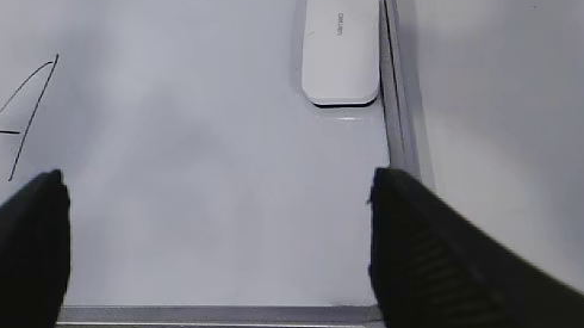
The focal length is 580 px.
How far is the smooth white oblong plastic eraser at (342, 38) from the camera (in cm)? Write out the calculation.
Actual span ≈ 6.1 cm
Endpoints: (304, 38), (378, 38)
Span in pixels = 378 − 304 = 74 px
Depth = focal length × actual span ÷ span in pixels = 580 × 6.1 ÷ 74 = 47.8 cm
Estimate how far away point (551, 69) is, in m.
0.447
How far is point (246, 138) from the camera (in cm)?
48.6
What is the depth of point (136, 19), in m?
0.598
